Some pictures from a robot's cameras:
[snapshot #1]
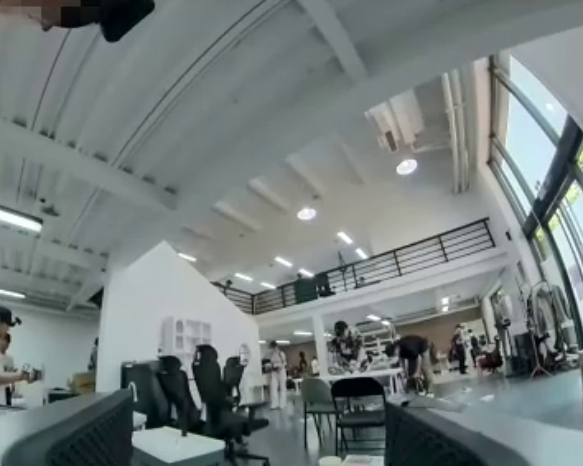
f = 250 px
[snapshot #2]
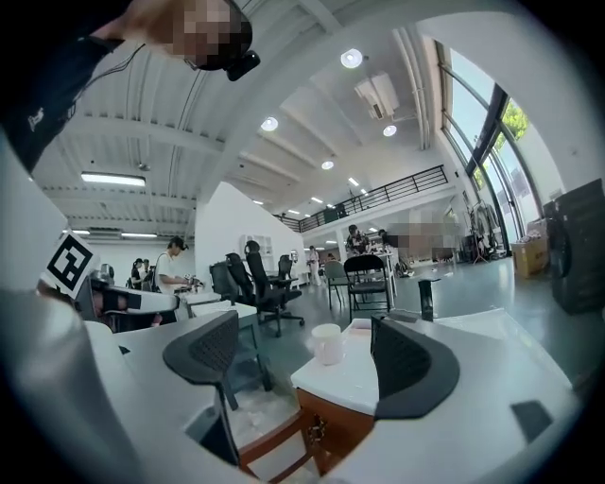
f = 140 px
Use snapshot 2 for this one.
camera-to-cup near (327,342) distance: 0.32 m.
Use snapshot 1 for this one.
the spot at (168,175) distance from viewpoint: 2.00 m.
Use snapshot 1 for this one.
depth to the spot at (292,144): 1.66 m.
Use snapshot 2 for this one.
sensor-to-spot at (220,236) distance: 2.95 m.
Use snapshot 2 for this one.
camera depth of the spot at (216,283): 2.24 m.
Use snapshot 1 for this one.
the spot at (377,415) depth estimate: 1.73 m.
